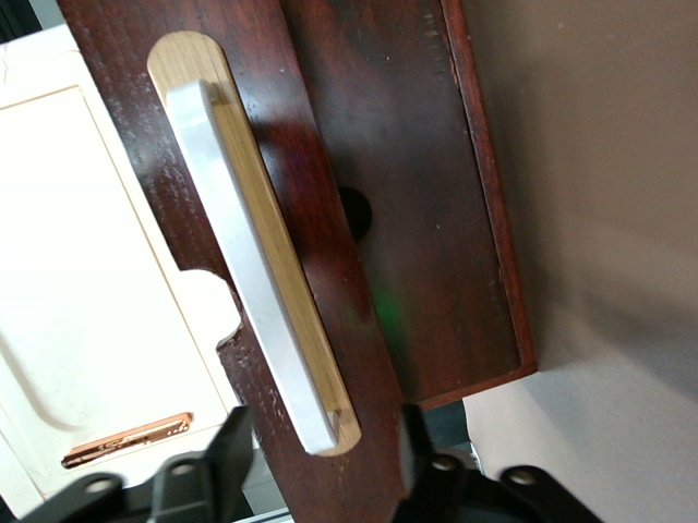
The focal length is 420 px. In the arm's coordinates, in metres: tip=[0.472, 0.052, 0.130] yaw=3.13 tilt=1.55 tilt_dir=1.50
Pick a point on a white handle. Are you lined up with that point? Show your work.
White handle: at (190, 111)
Where the gripper would land, going straight down: (681, 293)
Offset right in the picture ≈ -0.110 m
Offset up in the picture ≈ 0.021 m
Picture right, in the arm's axes = (cos(yaw), sin(yaw)) = (cos(3.13), sin(3.13)) = (-1.000, 0.012)
Picture up, in the arm's axes = (-sin(yaw), cos(yaw)) = (-0.012, -1.000)
Move = offset right * picture right + offset up * picture up = -0.110 * (-1.000, 0.012) + 0.021 * (-0.012, -1.000) = (0.110, -0.022) m
Target = tip + move = (0.472, 0.052) + (0.110, -0.022) = (0.582, 0.030) m
Distance to move = sqrt(0.110^2 + (-0.022)^2) = 0.112 m
Lined up (within 0.02 m)? 0.112 >= 0.02, so no
